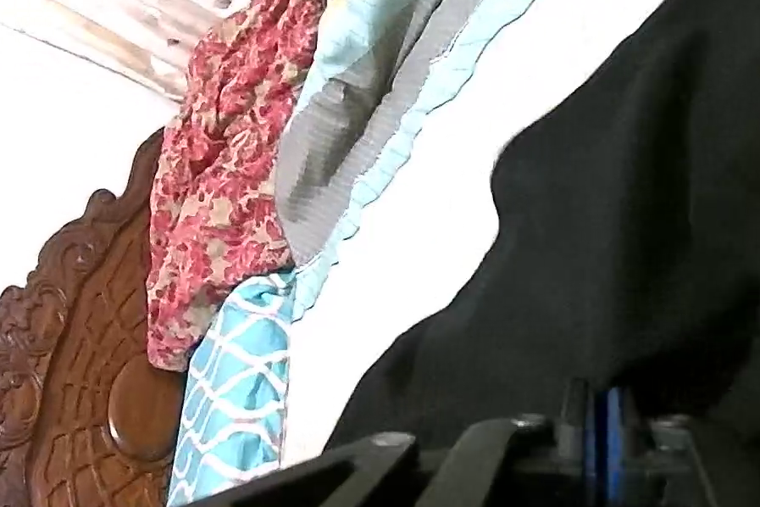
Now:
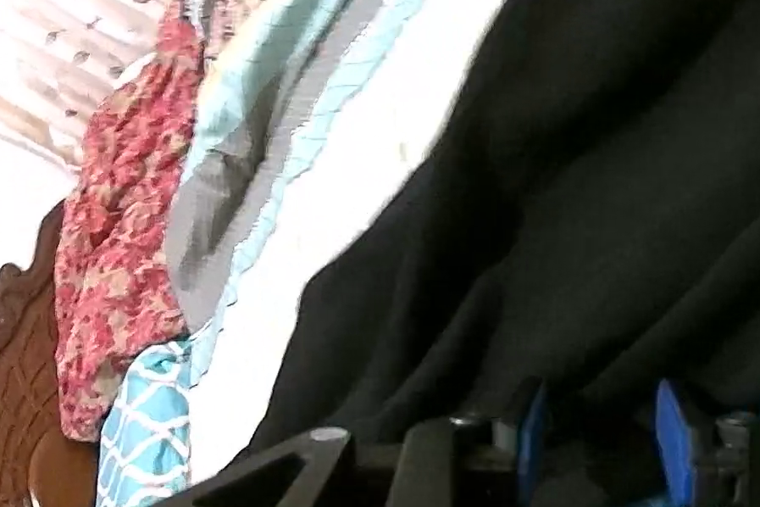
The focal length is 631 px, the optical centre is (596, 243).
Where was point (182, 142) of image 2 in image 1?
[296, 71]
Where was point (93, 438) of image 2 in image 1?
[181, 368]
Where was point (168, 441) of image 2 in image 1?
[264, 375]
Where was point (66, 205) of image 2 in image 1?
[166, 133]
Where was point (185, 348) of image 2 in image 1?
[288, 280]
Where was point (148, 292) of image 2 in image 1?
[252, 222]
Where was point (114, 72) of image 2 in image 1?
[221, 3]
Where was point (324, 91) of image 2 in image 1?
[471, 20]
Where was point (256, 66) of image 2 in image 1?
out of view
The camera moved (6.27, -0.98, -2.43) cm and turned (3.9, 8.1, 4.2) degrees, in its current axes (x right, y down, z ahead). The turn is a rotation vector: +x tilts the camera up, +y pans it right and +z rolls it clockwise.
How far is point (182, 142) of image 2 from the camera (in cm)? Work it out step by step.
Same point in image 1: (296, 71)
Lens distortion: too large to triangulate
Estimated depth ~ 92.6 cm
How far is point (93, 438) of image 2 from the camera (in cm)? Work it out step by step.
Same point in image 1: (181, 368)
Lens distortion: too large to triangulate
Estimated depth ~ 85.4 cm
